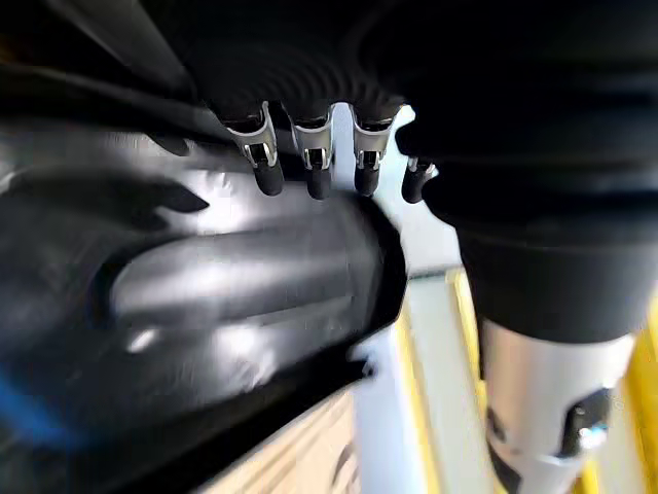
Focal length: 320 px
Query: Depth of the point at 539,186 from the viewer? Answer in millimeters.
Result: 61 mm.
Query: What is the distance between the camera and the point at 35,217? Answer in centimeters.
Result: 14.0 cm.
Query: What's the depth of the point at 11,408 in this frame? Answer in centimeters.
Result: 12.5 cm.
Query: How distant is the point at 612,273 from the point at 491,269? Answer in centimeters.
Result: 2.1 cm.
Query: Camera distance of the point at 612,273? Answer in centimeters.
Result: 6.1 cm.
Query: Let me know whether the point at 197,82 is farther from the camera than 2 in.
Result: Yes.
